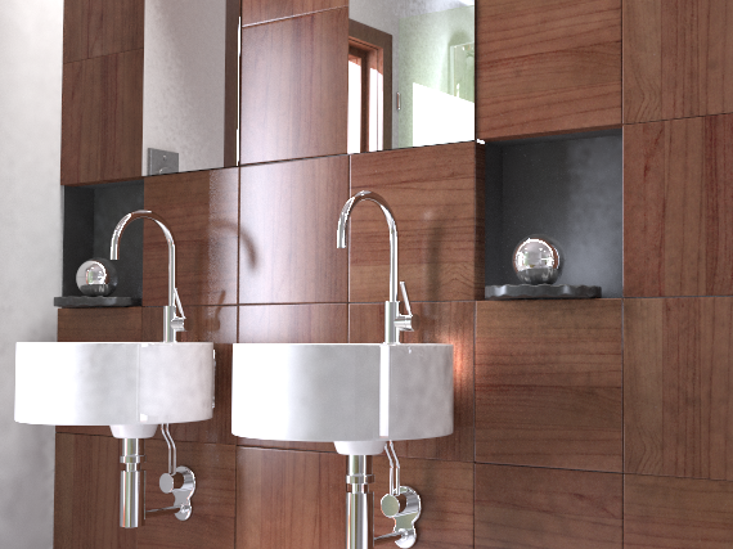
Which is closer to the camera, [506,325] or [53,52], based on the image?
[506,325]

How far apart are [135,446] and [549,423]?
96 centimetres

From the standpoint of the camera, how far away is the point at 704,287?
1.96 m

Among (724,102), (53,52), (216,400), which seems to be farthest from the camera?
(53,52)

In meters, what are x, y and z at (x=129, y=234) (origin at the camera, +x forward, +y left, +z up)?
(3.02, 0.62, 0.10)

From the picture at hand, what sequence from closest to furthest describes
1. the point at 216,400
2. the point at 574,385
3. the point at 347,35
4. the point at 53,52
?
1. the point at 574,385
2. the point at 347,35
3. the point at 216,400
4. the point at 53,52

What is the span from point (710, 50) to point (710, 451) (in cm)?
70

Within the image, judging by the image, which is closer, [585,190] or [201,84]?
[585,190]

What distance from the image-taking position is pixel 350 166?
244cm

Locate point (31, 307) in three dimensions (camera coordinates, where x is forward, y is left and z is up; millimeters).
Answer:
(2938, 840, -85)

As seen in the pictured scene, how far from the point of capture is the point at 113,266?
2886 millimetres

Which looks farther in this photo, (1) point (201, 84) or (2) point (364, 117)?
(1) point (201, 84)

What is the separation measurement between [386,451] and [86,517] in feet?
3.25

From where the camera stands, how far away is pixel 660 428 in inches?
78.4

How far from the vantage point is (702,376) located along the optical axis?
6.40 ft

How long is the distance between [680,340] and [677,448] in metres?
0.19

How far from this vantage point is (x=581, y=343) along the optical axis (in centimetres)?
209

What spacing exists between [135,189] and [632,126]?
1.45 m

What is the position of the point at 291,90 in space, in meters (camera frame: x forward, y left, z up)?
(2.55, 0.17, 0.41)

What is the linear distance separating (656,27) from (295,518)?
50.1 inches

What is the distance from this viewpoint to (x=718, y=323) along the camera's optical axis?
1938 millimetres

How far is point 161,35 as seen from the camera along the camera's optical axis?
2809mm

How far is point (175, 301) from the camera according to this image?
105 inches
